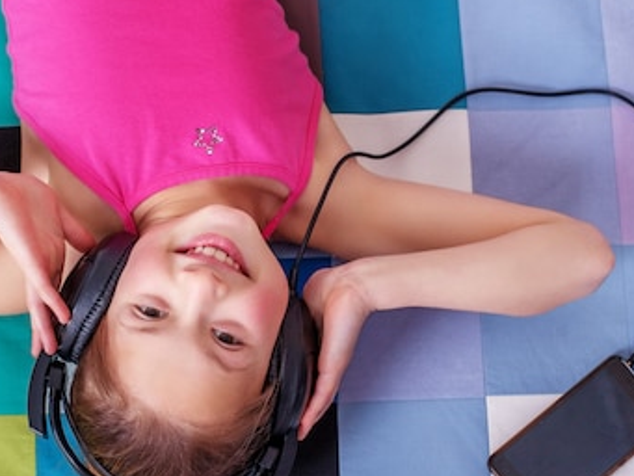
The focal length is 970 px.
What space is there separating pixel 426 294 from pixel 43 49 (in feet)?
1.64

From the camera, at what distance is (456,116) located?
1245 mm

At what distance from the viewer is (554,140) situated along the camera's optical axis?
126cm

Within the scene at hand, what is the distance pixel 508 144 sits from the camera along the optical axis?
1250 millimetres

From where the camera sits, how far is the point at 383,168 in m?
1.22

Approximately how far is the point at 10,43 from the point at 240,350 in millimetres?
482

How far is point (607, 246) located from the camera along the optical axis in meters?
1.12

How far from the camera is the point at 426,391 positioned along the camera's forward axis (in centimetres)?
119

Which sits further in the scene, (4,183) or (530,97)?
(530,97)

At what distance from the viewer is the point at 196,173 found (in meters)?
1.04

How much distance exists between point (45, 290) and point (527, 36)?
0.71 meters

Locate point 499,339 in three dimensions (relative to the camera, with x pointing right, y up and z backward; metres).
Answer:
(0.22, -0.12, -1.20)

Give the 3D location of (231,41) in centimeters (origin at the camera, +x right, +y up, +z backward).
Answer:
(-9, 22, -107)

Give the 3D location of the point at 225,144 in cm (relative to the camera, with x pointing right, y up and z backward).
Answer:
(-10, 10, -105)

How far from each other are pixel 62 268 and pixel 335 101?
0.42 m

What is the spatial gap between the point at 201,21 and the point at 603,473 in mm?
699

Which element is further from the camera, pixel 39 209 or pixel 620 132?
pixel 620 132

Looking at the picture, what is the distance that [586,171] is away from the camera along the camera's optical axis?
4.11 feet

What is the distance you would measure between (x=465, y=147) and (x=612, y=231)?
0.21 metres

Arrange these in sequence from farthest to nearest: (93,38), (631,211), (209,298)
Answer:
(631,211), (93,38), (209,298)

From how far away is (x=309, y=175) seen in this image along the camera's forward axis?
110 centimetres

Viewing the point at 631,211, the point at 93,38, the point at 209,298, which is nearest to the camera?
the point at 209,298

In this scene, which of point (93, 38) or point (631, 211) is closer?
point (93, 38)
